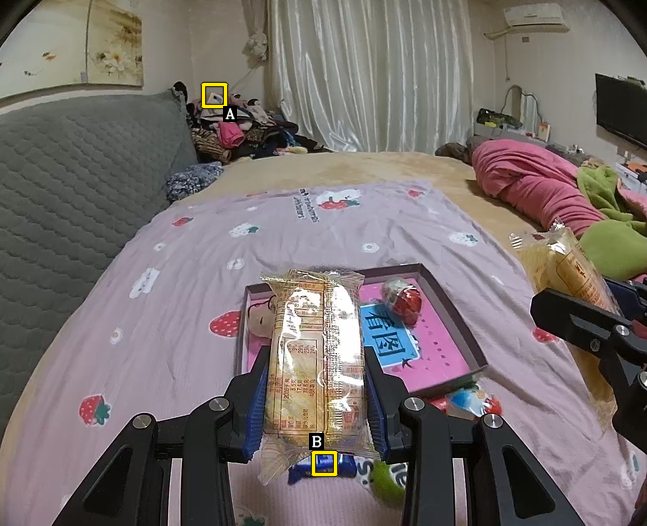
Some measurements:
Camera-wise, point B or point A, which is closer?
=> Point B.
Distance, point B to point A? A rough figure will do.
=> About 2119 mm.
